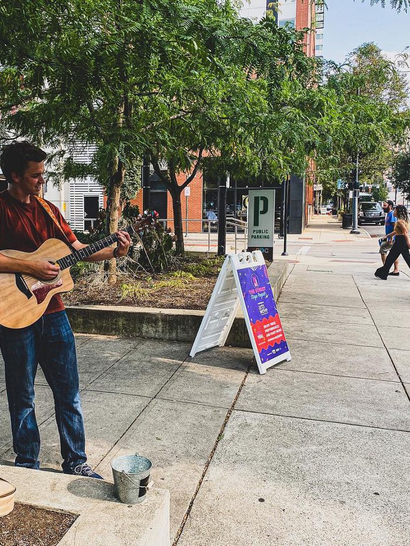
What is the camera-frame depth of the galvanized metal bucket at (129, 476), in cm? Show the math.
Edges: (131, 454), (131, 504)
Real span parallel to the image plane ≈ 22.7 cm
Span in the image = 504 − 454 = 50 px
Focal length ≈ 560 px
Distance = focal length × real span ÷ span in the image = 560 × 22.7 ÷ 50 = 254.2 cm
